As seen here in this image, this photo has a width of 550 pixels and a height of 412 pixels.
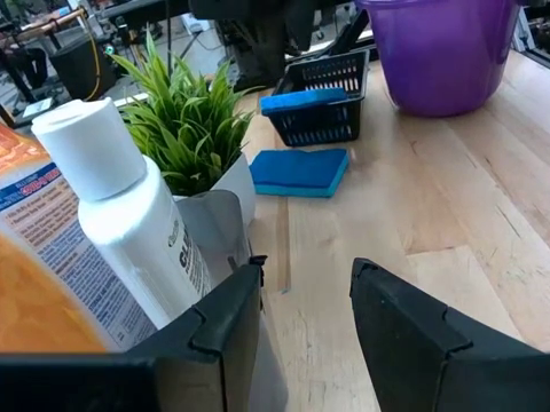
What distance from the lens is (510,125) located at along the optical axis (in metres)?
0.363

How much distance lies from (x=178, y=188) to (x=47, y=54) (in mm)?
4594

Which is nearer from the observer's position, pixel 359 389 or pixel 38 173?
pixel 38 173

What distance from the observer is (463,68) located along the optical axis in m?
0.357

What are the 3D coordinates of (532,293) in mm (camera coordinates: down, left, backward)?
(53, -156, -223)

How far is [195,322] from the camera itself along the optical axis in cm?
6.7

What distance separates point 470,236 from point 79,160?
0.845ft

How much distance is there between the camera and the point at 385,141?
399 millimetres

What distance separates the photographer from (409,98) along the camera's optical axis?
40.5 cm

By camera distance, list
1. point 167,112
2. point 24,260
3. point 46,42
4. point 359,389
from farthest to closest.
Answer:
point 46,42
point 167,112
point 359,389
point 24,260

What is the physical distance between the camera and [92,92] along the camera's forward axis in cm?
389.3

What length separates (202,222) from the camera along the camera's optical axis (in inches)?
9.58

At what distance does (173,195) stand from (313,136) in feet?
0.634

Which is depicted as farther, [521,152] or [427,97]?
[427,97]

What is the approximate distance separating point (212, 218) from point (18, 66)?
15.063 ft

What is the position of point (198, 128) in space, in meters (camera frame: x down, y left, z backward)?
(-0.055, 0.054, -0.264)

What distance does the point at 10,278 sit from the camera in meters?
0.147

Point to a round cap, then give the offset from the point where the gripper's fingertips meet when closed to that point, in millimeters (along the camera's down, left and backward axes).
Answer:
(92, 149), offset (-38, 68, -8)
